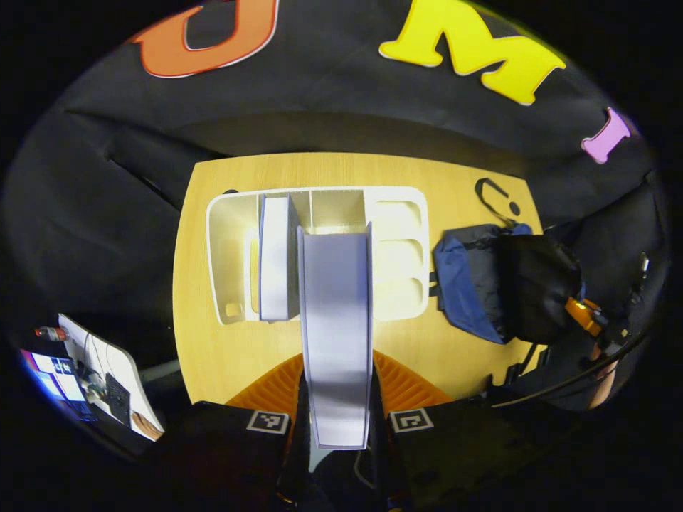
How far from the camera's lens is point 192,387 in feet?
1.323

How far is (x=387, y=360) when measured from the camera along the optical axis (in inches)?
4.89

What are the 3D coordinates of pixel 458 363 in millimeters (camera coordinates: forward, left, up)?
(472, -303, -316)

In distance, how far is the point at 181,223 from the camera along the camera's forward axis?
1.561 feet

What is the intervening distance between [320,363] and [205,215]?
0.530 meters

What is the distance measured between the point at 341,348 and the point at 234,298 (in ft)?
1.186

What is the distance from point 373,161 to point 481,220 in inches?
13.95

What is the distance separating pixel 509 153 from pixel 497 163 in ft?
0.246

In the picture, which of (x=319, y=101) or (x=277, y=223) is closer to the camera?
(x=277, y=223)

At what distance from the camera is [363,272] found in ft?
0.371

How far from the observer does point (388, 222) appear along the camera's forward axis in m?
0.346

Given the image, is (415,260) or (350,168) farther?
(350,168)

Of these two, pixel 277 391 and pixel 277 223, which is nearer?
pixel 277 391

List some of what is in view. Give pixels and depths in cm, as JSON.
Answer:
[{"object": "wooden table", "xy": [222, 355], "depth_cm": 43.0}, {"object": "thick book", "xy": [336, 320], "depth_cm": 11.2}, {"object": "white plastic bookshelf", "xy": [222, 256], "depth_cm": 35.9}]

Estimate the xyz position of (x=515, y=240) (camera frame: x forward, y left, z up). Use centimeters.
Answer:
(42.5, -41.3, 4.4)

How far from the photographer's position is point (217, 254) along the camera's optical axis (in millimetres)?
338

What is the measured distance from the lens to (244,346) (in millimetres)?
440

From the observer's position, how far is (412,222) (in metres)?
0.350
